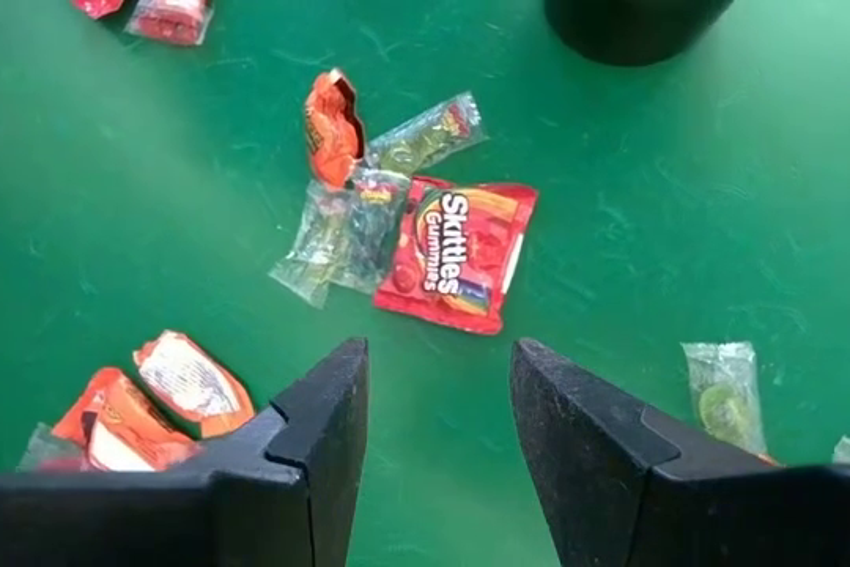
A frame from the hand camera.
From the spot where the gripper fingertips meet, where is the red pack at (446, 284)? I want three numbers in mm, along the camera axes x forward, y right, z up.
(182, 13, 16)
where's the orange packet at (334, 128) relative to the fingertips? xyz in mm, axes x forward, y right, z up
(212, -54, 113)
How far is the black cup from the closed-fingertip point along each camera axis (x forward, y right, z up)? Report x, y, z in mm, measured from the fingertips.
(181, 114, 159)
